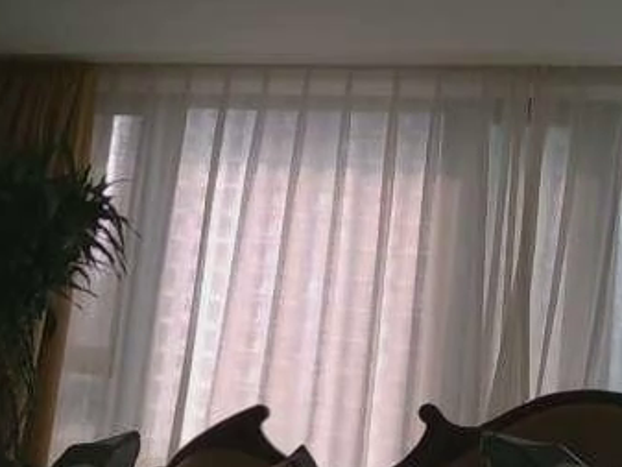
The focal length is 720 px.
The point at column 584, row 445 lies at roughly 2.0 m from the camera.
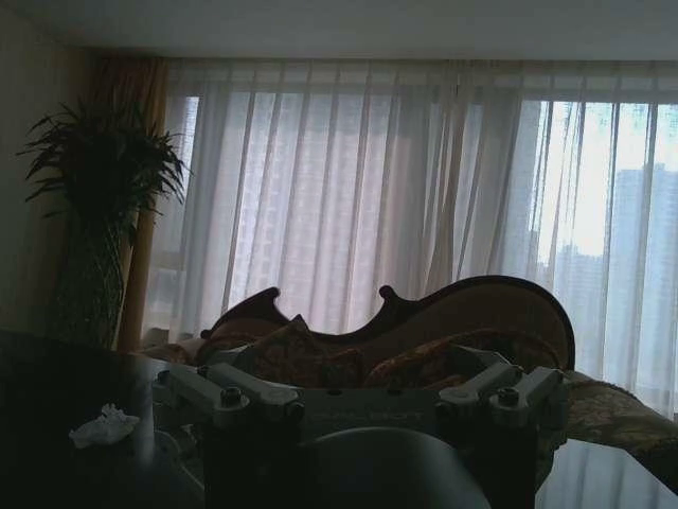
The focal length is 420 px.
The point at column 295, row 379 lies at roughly 1.5 m from the camera.
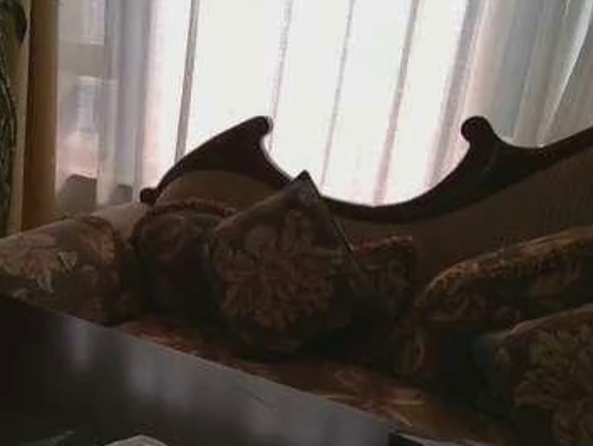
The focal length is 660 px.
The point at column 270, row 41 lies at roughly 2.4 m from the camera.
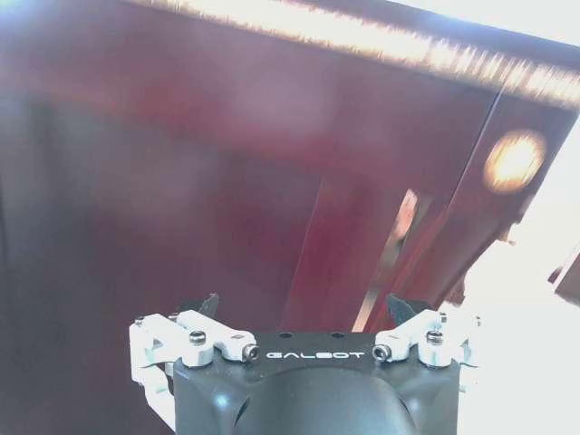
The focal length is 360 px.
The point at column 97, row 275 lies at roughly 0.6 m from the camera.
